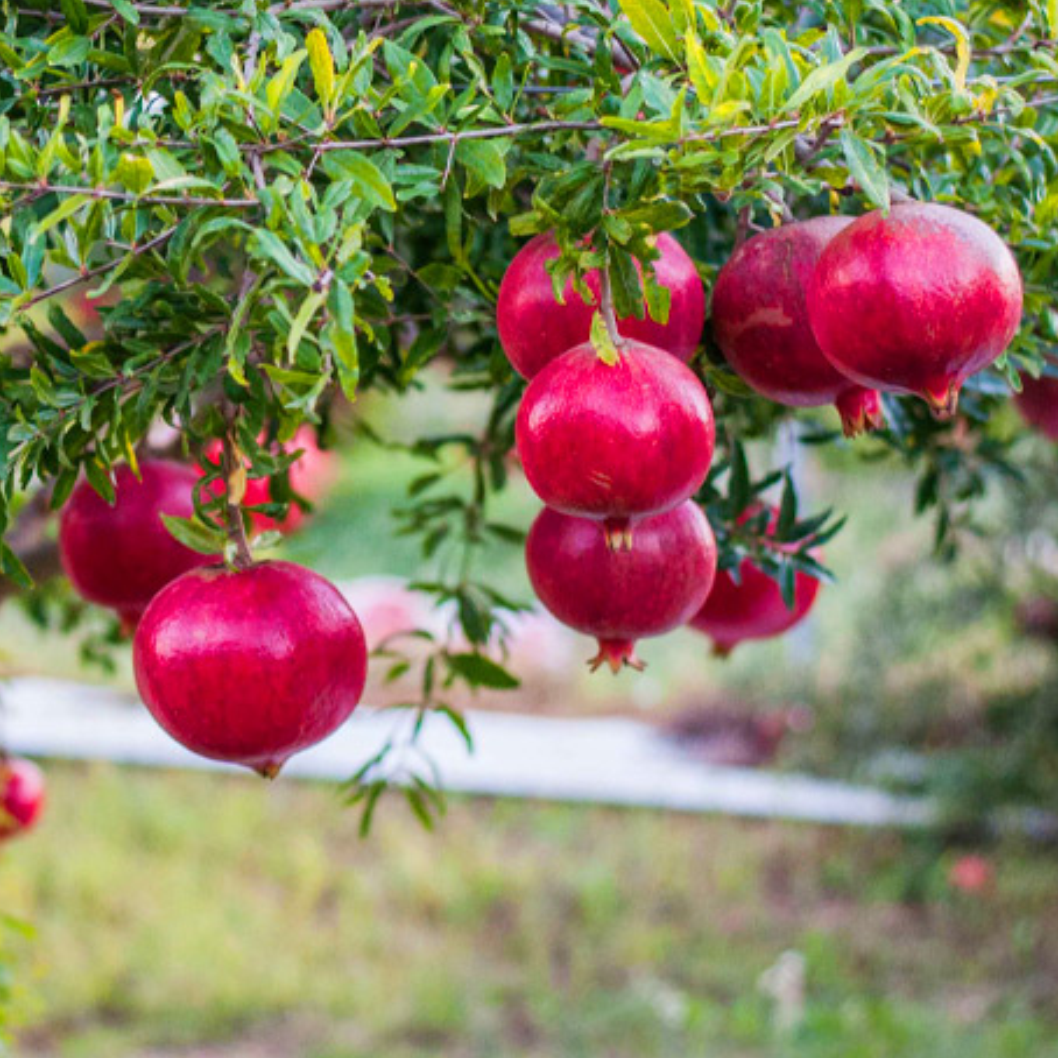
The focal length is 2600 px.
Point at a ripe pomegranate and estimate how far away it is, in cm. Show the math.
Pixel: (250, 662)
Endpoints: (136, 662), (367, 662)
Apparent size = 367 - 136 = 231 px
Real size ≈ 9.4 cm
Distance = focal length · real size / apparent size = 2600 · 9.4 / 231 = 105.8 cm
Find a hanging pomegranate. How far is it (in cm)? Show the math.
Pixel: (914, 301)
Endpoints: (809, 306), (1021, 294)
Apparent size = √((1021 - 809)² + (306 - 294)²) = 212 px
Real size ≈ 8.1 cm
Distance = focal length · real size / apparent size = 2600 · 8.1 / 212 = 99.3 cm
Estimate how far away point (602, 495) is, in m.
0.998
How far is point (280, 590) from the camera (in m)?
1.066
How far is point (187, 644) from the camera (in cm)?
106.2
